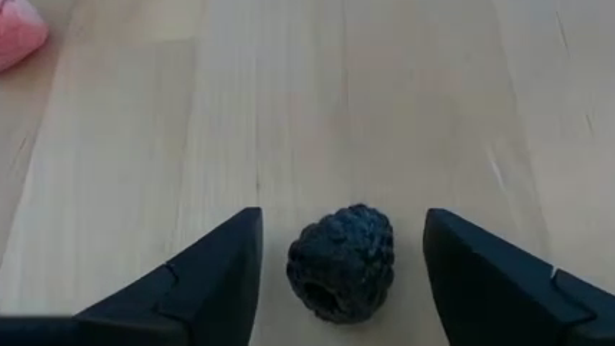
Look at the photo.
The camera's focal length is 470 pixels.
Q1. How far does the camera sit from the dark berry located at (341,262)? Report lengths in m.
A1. approx. 0.099 m

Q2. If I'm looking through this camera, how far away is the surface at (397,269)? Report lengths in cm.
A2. approx. 11.1 cm

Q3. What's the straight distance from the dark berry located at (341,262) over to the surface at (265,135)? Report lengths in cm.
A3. approx. 4.5 cm

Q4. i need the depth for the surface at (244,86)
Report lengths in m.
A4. approx. 0.136 m

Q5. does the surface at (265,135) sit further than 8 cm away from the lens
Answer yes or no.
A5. yes

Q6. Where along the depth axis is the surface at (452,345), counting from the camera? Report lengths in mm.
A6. approx. 93 mm

